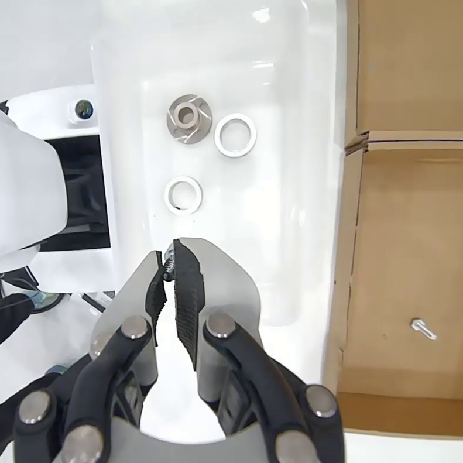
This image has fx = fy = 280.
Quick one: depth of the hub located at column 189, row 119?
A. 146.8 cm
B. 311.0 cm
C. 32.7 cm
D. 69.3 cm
C. 32.7 cm
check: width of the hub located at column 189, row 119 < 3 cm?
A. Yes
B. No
B. No
